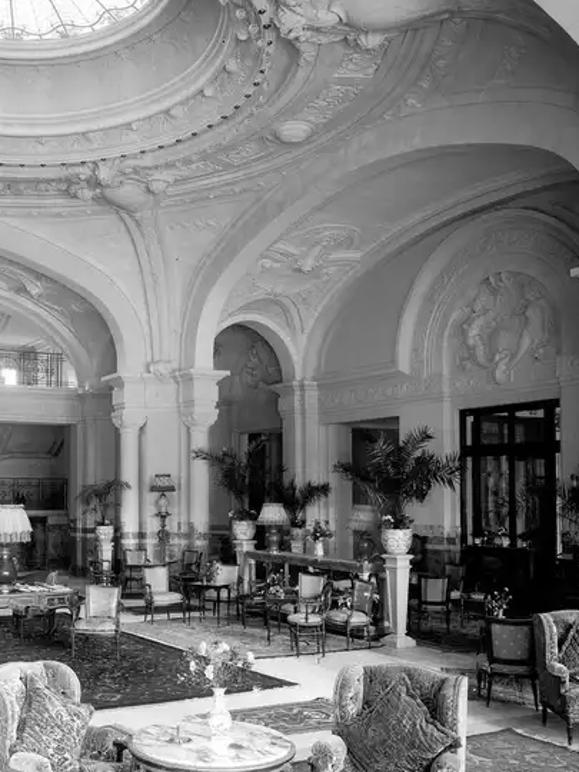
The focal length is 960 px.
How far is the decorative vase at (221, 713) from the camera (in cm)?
473.0
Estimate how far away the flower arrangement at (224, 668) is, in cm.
510.2
